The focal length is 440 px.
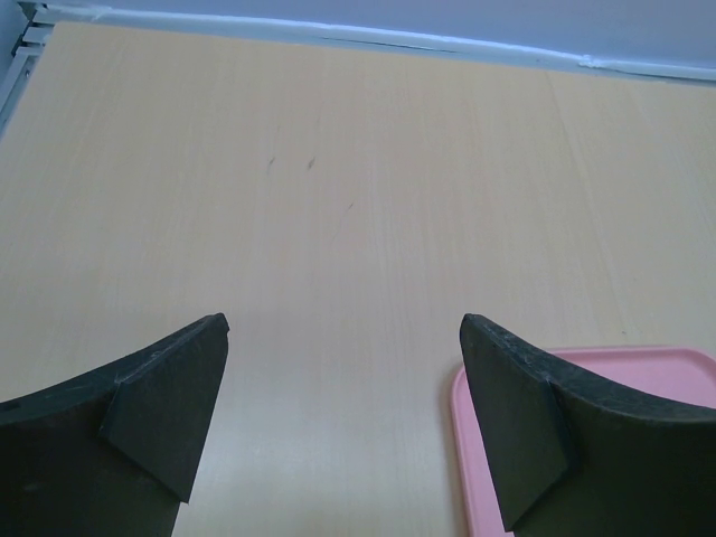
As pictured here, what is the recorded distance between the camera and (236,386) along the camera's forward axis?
0.944 feet

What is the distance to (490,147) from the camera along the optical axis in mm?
412

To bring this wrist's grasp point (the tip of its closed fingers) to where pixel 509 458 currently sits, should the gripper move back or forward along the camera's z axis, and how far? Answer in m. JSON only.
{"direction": "back", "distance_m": 0.044}

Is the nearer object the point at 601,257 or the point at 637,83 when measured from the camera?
the point at 601,257

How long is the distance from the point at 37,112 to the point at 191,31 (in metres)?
0.170

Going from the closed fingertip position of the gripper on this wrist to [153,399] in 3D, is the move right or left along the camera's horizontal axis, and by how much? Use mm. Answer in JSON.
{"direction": "left", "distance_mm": 41}

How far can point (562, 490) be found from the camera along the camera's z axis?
0.257 feet

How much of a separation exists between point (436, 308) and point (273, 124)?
22.0 cm

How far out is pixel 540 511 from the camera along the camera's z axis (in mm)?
87

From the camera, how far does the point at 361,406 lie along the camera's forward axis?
290 millimetres

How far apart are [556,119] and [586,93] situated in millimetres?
62

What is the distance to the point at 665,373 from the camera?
0.323 m

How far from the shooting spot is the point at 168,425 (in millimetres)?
104

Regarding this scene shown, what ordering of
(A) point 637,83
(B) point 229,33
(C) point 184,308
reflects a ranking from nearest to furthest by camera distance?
(C) point 184,308
(B) point 229,33
(A) point 637,83

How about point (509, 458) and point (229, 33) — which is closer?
point (509, 458)

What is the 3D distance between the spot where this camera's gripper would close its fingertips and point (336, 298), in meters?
0.175

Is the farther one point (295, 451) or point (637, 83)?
point (637, 83)

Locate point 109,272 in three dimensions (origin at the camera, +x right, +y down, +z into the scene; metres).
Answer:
(-0.182, -0.002, 0.313)

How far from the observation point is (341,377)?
0.977ft

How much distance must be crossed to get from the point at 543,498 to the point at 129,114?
0.424 meters

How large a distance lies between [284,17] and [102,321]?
36.3 centimetres

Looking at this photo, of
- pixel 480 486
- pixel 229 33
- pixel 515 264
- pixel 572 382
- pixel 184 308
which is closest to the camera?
pixel 572 382

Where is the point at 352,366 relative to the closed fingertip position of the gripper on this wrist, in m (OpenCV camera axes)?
(0.000, 0.047, 0.152)

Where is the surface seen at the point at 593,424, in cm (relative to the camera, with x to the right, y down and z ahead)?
(3.6, 2.3, 6.7)

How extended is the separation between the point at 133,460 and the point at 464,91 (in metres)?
0.446

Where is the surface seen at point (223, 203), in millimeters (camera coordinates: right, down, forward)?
(-111, -58, 350)

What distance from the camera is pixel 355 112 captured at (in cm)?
41.1
